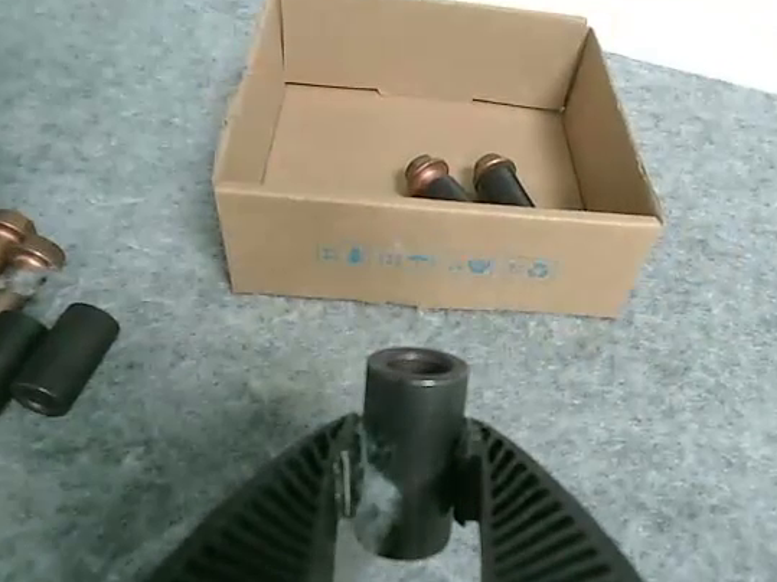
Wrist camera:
Operator: What's the actual width across the cardboard box, in centimetres?
Robot: 15.4 centimeters.
Operator: Checking: how far is the cardboard box from my camera right now, in centimetres?
Robot: 23.0 centimeters.
